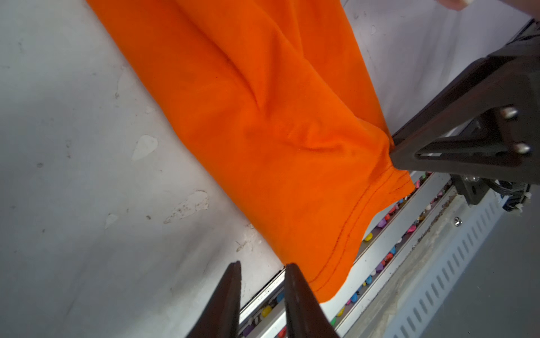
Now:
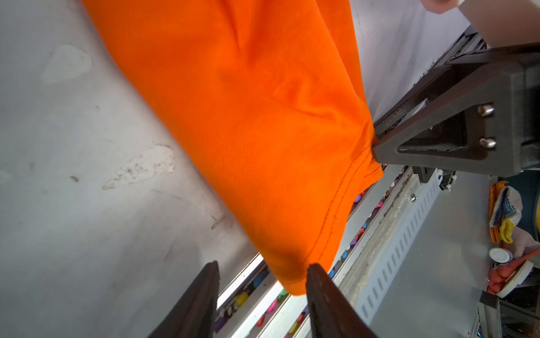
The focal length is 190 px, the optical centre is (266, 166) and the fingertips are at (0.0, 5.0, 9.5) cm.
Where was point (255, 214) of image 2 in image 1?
[274, 235]
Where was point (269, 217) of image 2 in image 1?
[286, 237]
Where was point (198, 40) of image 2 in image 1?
[229, 111]
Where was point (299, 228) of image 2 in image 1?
[312, 246]
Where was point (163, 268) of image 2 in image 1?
[202, 279]
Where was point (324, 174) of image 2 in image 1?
[338, 199]
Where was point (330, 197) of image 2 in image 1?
[344, 219]
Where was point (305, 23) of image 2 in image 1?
[306, 84]
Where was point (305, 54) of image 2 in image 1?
[309, 106]
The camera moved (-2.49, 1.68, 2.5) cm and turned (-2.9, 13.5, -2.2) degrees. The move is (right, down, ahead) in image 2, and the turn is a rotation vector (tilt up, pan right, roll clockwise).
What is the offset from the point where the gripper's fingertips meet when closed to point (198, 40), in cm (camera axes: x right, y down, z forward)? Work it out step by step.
Match in image 1: (229, 111)
Lens distortion: small
Without the rotation = (229, 111) rotated by (2.9, -13.5, 2.2) degrees = (181, 93)
Shift in y = 93 - 40 = 53 px
Pixels from centre = 93 - 166 = -73 px
Depth = (focal length · move down - pixels from centre · move ahead) / shift = (190 · 1.68 - (-73) · 2.5) / 53 = (319.2 - (-182.5)) / 53 = 501.7 / 53 = 9.5 cm
Right of the camera ≈ -3.4 cm
Down from the camera ≈ -5.9 cm
From the fingertips = (right, down, depth) - fingertips = (-3.4, -5.9, 9.5) - (0.0, 5.0, 9.5) = (-3.4, -10.9, 0.0) cm
Between the fingers? no
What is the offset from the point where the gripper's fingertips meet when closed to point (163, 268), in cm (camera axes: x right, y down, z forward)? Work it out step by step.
Match in image 1: (202, 279)
Lens distortion: small
Without the rotation = (202, 279) rotated by (2.9, -13.5, 2.2) degrees = (145, 275)
Shift in x = 145 - 163 = -18 px
Pixels from centre = 145 - 266 = -121 px
Depth = (focal length · move right - pixels from centre · move ahead) / shift = (190 · (-2.49) - (-121) · 2.5) / (-18) = (-473.1 - (-302.5)) / (-18) = -170.6 / (-18) = 9.5 cm
Right of the camera ≈ -5.2 cm
Down from the camera ≈ 4.8 cm
From the fingertips = (right, down, depth) - fingertips = (-5.2, 4.8, 9.5) - (0.0, 5.0, 9.5) = (-5.2, -0.2, 0.0) cm
Between the fingers? no
